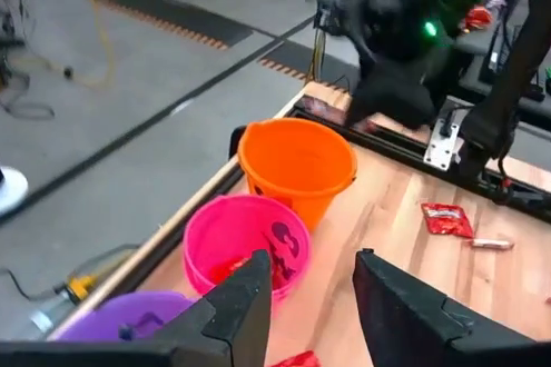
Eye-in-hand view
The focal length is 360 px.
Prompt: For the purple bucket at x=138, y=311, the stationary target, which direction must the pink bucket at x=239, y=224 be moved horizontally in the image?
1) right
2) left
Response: 2

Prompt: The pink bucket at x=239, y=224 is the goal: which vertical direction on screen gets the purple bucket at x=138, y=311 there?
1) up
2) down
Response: 1

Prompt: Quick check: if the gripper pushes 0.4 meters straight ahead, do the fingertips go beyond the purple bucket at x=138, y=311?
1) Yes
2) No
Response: 1

